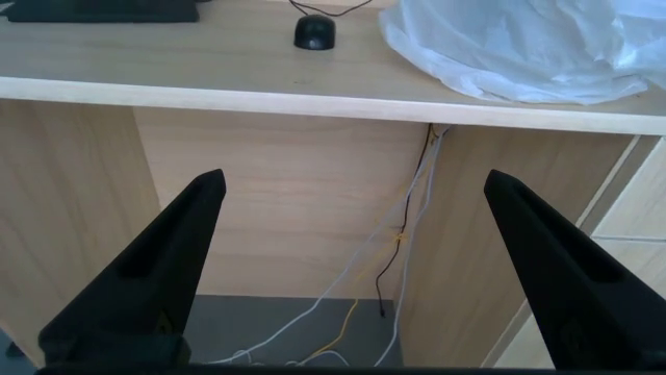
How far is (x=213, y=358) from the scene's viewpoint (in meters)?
1.038

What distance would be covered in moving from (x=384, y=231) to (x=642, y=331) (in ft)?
3.034

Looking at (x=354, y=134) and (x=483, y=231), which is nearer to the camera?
(x=483, y=231)

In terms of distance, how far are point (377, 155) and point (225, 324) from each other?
75.2cm

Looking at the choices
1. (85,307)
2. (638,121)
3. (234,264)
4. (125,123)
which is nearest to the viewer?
(85,307)

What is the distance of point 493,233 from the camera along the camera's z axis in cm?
57.0

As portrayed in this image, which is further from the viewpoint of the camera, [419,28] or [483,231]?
[483,231]

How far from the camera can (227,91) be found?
0.250 meters

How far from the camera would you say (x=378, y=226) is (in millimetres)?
979

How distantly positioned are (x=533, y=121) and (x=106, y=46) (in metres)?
0.417

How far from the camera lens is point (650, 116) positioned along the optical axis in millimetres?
274

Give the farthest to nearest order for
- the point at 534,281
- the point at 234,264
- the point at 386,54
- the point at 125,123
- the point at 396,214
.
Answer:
the point at 234,264, the point at 396,214, the point at 125,123, the point at 386,54, the point at 534,281

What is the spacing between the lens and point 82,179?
0.599 m

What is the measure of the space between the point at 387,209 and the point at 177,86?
76.0 cm

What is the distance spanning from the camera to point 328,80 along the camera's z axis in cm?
29.4

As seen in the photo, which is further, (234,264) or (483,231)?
(234,264)

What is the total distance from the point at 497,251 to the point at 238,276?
848mm

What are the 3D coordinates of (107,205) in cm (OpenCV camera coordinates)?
(-45.4, 2.2, 67.6)

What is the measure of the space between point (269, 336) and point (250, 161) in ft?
1.944

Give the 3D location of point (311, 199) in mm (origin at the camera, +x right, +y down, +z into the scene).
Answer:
(-53, 14, 922)

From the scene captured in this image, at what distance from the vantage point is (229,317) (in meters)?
1.125

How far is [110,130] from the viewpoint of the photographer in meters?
0.670

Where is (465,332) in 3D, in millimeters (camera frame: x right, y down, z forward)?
(270, 276, 664)
